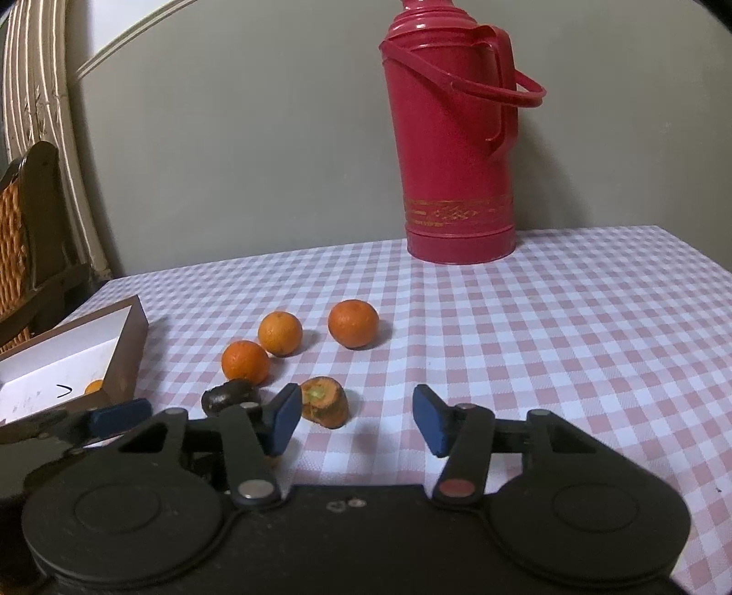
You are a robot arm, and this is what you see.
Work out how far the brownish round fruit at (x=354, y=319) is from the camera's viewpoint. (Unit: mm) 269
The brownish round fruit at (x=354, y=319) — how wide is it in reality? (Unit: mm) 40
